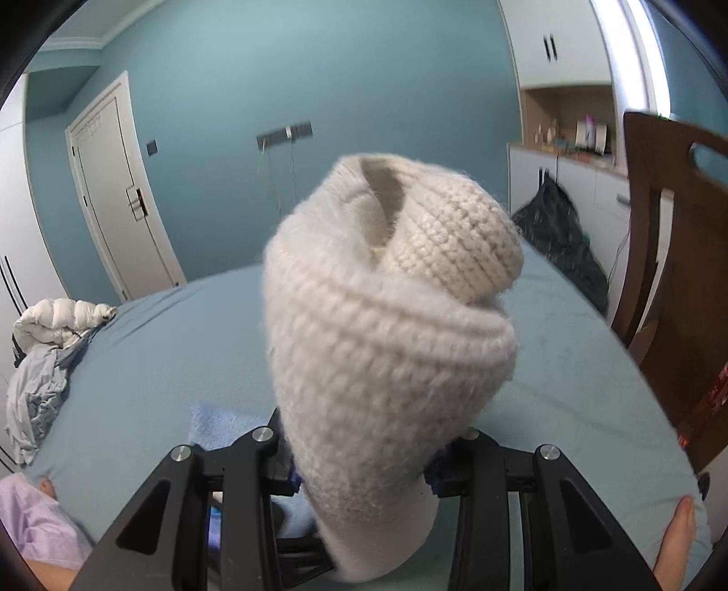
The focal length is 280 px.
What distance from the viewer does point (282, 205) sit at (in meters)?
1.858

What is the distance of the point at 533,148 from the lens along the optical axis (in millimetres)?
1332

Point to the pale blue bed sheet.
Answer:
(159, 341)

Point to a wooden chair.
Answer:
[674, 273]

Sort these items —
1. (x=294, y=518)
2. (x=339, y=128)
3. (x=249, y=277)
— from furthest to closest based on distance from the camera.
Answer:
1. (x=339, y=128)
2. (x=249, y=277)
3. (x=294, y=518)

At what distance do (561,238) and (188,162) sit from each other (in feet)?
7.869

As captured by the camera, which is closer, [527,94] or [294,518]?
[294,518]

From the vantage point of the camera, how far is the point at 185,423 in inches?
13.52

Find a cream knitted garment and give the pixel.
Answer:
[391,318]

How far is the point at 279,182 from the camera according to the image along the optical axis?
1771mm

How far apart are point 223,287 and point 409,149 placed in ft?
5.218

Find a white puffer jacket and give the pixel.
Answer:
(64, 318)

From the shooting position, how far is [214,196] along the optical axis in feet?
5.739

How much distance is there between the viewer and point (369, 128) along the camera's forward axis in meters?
1.620

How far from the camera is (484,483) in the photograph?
2.40 inches

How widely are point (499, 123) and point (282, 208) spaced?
173.0 cm

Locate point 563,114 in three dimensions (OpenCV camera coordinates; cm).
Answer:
(140.9, -139.0, 129.2)

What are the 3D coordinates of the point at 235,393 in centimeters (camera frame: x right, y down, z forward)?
(-21.3, 13.8, 39.3)

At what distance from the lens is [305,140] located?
1.633 m

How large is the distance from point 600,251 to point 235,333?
1.445m

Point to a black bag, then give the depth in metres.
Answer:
(560,241), 1.008 metres
